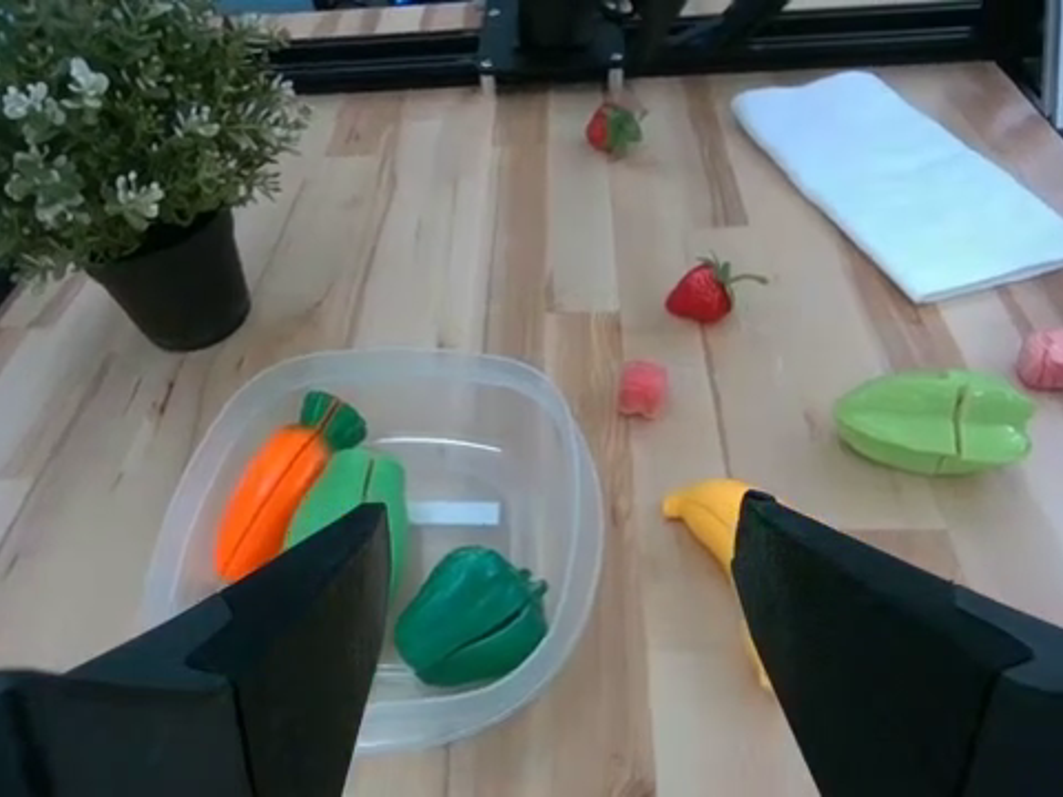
For a two-finger grasp, how wide is the dark green pepper at (470, 629) (inches)? Leave out the unit.
Answer: 1.7
The green vegetable at (933, 421) less wide than 4 in? Reply YES or NO.
Answer: YES.
ok so the potted plant at (107, 122) and the dark green pepper at (470, 629), which one is further away from the camera in this shot
Answer: potted plant
Work out how far the carrot at (289, 463) is from the camera's viewpoint. Use inches. Leave out the unit.
Answer: 12.2
What's the camera's distance to the green vegetable at (933, 421) (inches)? Leave out the unit.
Answer: 12.2
